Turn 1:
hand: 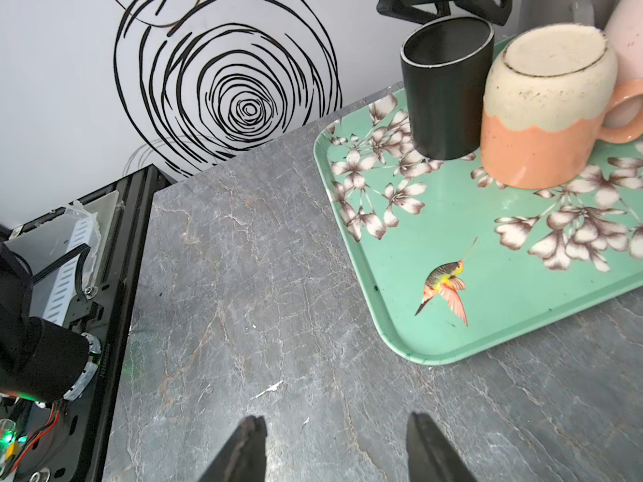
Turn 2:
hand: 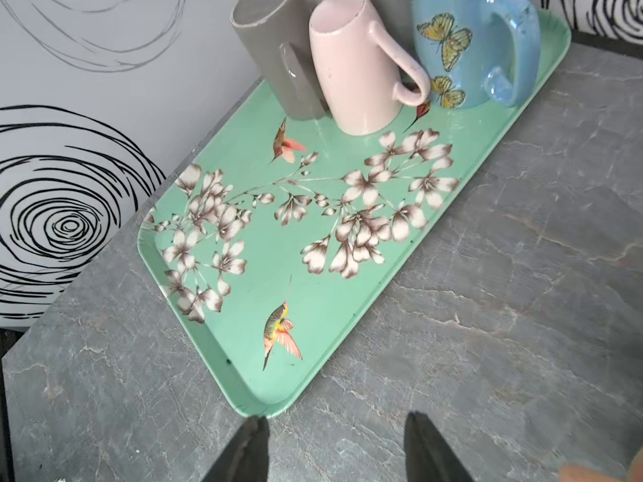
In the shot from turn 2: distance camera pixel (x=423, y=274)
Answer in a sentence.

The camera is separated from pixel (x=423, y=274) by 27.1 centimeters.

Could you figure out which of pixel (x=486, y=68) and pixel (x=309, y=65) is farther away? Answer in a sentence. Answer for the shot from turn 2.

Between pixel (x=486, y=68) and pixel (x=309, y=65), the object deeper in the scene is pixel (x=309, y=65).

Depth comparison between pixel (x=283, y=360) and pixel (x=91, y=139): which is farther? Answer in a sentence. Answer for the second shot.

Of pixel (x=283, y=360) and pixel (x=91, y=139), the one sitting further away is pixel (x=91, y=139).

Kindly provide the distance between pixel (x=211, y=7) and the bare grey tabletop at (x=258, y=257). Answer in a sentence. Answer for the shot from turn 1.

Pixel (x=211, y=7) and the bare grey tabletop at (x=258, y=257) sit about 30.7 centimeters from each other.

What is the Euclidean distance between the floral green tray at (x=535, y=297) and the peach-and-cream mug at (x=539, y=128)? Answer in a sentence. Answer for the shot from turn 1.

Measured in 3D, the distance from the floral green tray at (x=535, y=297) to the peach-and-cream mug at (x=539, y=128) is 11.9 centimeters.

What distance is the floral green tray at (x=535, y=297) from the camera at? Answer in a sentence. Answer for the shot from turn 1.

The depth of the floral green tray at (x=535, y=297) is 23.3 centimeters.

